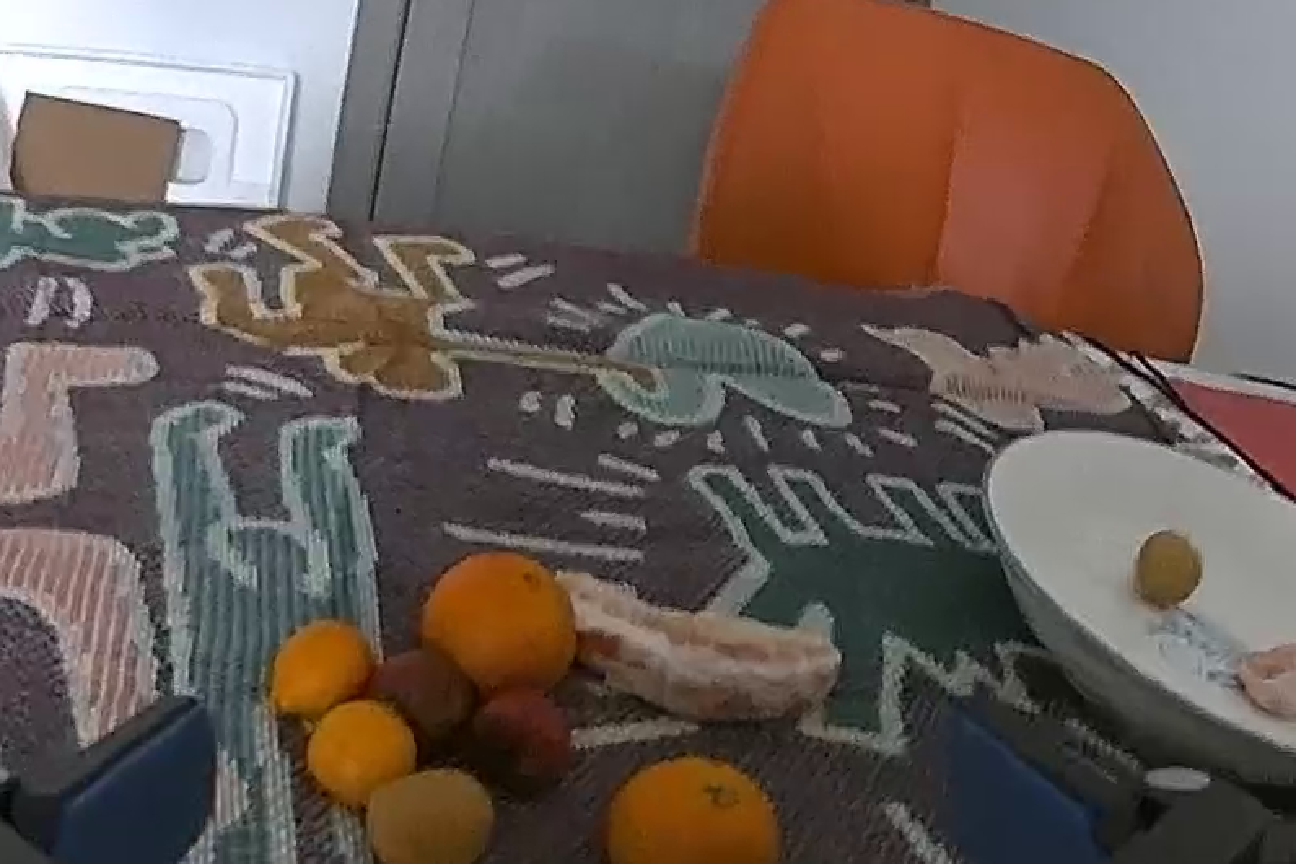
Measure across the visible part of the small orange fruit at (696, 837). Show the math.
Actual span ≈ 3.9 cm
Endpoints: (604, 837), (779, 837)
Span in the image = 779 - 604 = 175 px
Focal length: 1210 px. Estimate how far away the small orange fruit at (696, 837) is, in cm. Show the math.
Distance = focal length · actual span / span in the image = 1210 · 3.9 / 175 = 27.0 cm
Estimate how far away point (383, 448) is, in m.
0.409
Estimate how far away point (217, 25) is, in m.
1.641
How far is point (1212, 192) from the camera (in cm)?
124.2
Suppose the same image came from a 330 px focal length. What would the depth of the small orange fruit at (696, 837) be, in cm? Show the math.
Distance = focal length · actual span / span in the image = 330 · 3.9 / 175 = 7.4 cm
